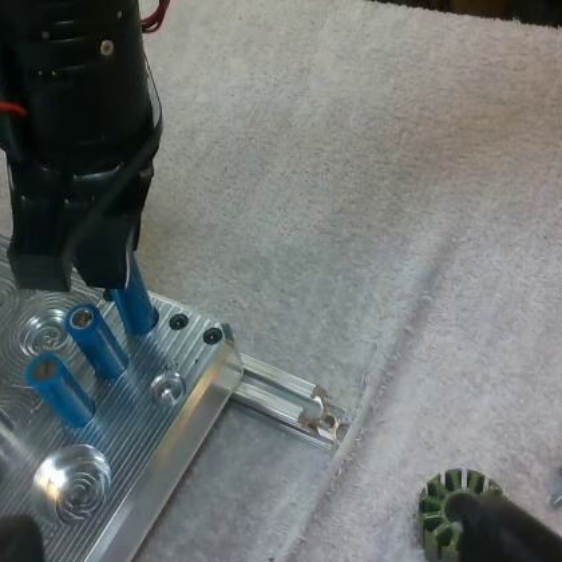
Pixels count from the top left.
Is the width of the blue cylinder at [48, 376] above 0.03 m? Yes or no?
Answer:
no
The green-and-black toothed wheel is how far from the camera? Reply in plain English.
Answer:
As far as I can tell, the green-and-black toothed wheel is 0.370 m from the camera.
